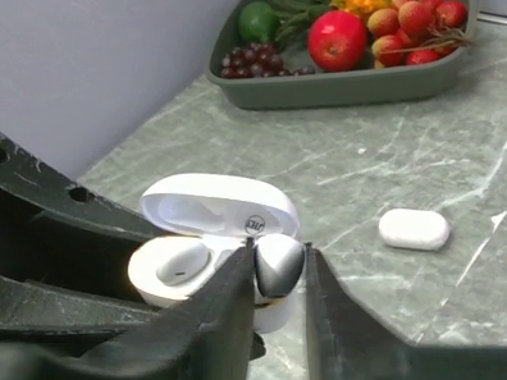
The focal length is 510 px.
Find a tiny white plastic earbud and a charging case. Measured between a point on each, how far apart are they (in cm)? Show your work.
Tiny white plastic earbud: pixel (188, 259), depth ≈ 15.8 cm
Charging case: pixel (223, 210), depth ≈ 16.3 cm
Difference in the image plane ≈ 1.8 cm
Depth difference = 16.3 - 15.8 = 0.5 cm
Distance = sqrt(difference in the image plane^2 + depth difference^2) = sqrt(1.8^2 + 0.5^2) = 1.9 cm
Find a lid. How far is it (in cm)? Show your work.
Location: (188, 204)
Edges: (141, 201), (296, 209)
Size in pixels = sqrt((296 - 141)^2 + (209 - 201)^2) = 155 px
Real size ≈ 5.1 cm
Distance = focal length * real size / size in pixels = 510 * 5.1 / 155 = 16.8 cm
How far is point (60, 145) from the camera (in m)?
0.700
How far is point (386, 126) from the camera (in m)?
0.615
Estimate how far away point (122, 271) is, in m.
0.197
